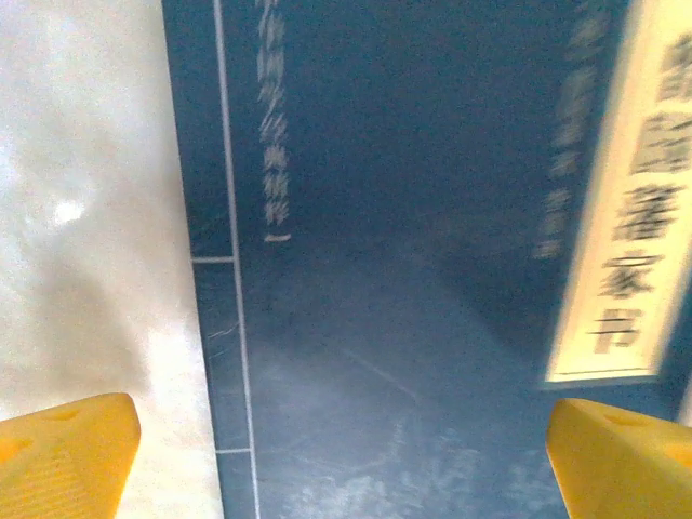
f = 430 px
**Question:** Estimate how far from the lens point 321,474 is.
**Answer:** 5 in.

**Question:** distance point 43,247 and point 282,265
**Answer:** 2 in.

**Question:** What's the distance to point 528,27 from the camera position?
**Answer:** 3 in.

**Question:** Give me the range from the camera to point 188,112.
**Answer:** 3 in.

